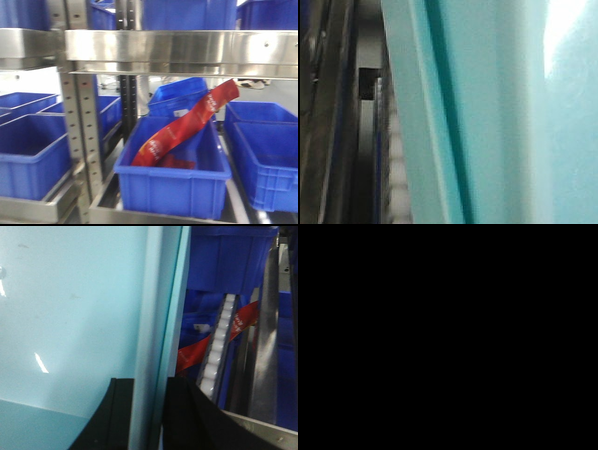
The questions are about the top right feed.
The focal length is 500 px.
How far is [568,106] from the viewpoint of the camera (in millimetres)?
199

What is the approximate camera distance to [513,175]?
0.076m

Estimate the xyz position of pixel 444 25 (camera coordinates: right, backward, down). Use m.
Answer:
(-0.001, -0.113, -0.019)

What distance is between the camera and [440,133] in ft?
0.354

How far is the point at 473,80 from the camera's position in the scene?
0.317 ft

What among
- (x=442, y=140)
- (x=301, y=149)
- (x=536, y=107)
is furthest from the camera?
(x=301, y=149)

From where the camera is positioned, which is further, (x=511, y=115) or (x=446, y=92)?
(x=446, y=92)

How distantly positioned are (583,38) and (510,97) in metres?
0.133

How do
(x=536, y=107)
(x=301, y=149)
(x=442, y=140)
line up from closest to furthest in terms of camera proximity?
(x=536, y=107)
(x=442, y=140)
(x=301, y=149)

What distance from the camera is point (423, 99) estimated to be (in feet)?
0.381

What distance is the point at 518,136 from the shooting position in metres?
0.074

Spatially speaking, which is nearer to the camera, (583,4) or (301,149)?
(583,4)

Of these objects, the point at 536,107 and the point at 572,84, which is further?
the point at 572,84

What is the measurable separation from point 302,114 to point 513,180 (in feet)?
1.139

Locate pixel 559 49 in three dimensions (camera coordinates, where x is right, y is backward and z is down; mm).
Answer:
(43, -196, -24)

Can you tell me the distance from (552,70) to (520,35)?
0.413 feet

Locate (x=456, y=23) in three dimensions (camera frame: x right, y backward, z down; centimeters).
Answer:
(0.2, -10.5, -1.8)

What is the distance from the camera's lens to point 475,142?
9.7cm

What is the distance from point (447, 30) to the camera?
0.367ft

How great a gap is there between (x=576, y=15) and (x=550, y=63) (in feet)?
0.074

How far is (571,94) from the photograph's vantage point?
0.199 metres

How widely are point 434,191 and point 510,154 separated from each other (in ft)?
0.152
